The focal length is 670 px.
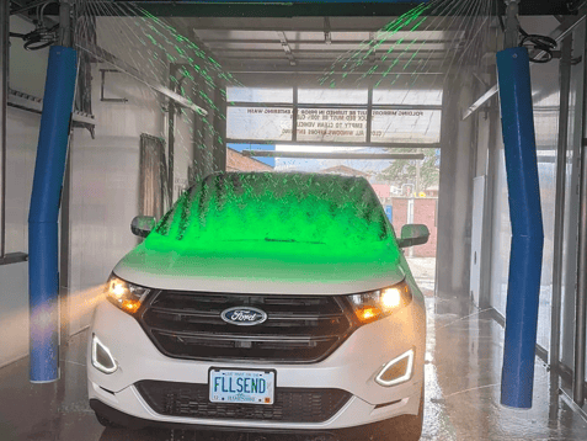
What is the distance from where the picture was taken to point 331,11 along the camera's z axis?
15.7ft

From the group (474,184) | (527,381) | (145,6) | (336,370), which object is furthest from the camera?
(474,184)

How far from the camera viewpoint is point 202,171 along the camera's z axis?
12.2 m

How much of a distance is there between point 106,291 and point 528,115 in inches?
107

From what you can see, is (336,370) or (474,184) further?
(474,184)

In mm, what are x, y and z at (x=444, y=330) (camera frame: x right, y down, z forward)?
(1674, 1218, 7348)

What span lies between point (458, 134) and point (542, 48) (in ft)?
22.4

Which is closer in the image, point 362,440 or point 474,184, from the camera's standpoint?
point 362,440

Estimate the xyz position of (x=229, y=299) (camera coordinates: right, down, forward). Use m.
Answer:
(-0.29, 0.35, 2.97)

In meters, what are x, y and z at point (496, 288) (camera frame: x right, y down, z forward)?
(2.68, 0.90, 8.78)

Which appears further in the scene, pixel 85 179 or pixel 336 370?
pixel 85 179

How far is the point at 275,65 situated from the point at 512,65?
824cm

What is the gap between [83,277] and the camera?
6.78 metres

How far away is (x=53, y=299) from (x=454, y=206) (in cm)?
848

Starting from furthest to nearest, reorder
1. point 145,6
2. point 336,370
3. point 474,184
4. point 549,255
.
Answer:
1. point 474,184
2. point 549,255
3. point 145,6
4. point 336,370

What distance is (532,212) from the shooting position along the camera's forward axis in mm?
4028

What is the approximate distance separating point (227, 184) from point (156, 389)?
1697 millimetres

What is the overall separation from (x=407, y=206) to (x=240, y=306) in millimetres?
15653

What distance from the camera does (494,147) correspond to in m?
9.29

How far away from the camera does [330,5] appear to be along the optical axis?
4.73 metres

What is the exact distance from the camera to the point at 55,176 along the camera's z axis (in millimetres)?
4269

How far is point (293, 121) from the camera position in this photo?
39.0 ft

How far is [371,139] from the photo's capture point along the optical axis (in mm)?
11877
